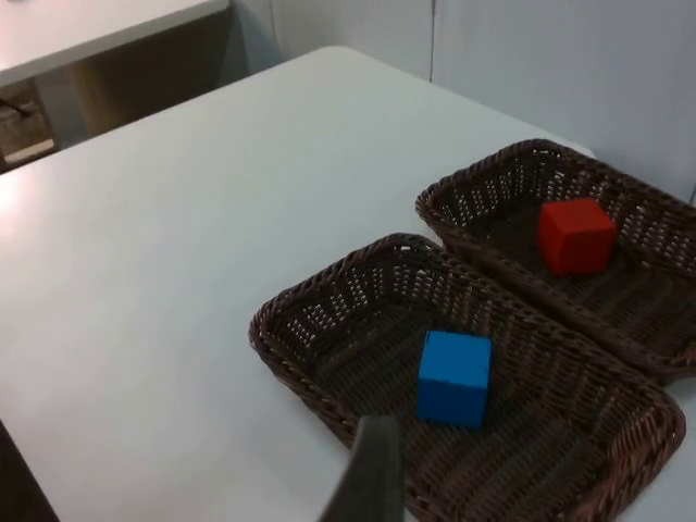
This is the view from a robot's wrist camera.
A person facing toward the camera: which side of the blue cube @ 452,377 is the red cube @ 575,234 on for them, left or right?
A: left
B: right
Answer: A
If you subtract the horizontal image position of the blue cube @ 452,377 from that of the red cube @ 575,234, measured from the left edge, is the result positive?
A: yes
B: no
Answer: A
